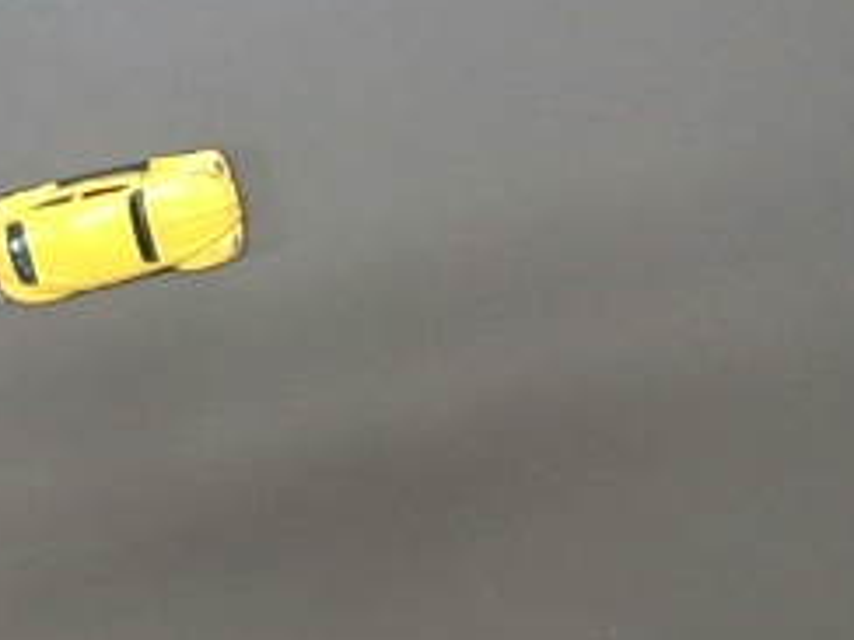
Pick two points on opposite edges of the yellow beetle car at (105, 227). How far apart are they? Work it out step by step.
Actual span ~ 4.7 cm
Edges: (94, 173), (118, 286)
Span in the image = sqrt((118 - 94)**2 + (286 - 173)**2) = 116 px
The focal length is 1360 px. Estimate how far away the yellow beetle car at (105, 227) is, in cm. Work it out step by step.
Distance from the camera = focal length * actual span / span in the image = 1360 * 4.7 / 116 = 55.1 cm
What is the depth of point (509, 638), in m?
0.60
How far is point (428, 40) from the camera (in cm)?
55.4
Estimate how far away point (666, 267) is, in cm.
57.1
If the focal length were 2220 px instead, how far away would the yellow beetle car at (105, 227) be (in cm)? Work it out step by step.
Distance from the camera = focal length * actual span / span in the image = 2220 * 4.7 / 116 = 89.9 cm
